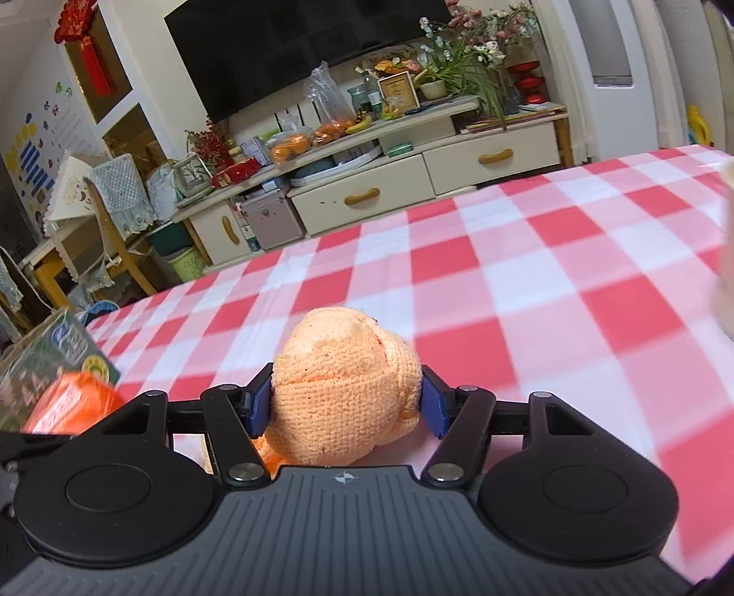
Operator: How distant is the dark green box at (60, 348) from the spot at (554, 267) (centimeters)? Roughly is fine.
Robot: 43
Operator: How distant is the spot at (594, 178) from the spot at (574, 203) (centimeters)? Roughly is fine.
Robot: 7
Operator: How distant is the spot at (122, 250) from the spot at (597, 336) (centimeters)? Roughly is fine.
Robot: 181
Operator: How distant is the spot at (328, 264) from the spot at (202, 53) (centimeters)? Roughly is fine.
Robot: 152
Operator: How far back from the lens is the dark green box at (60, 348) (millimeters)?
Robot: 243
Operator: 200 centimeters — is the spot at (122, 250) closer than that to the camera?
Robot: yes
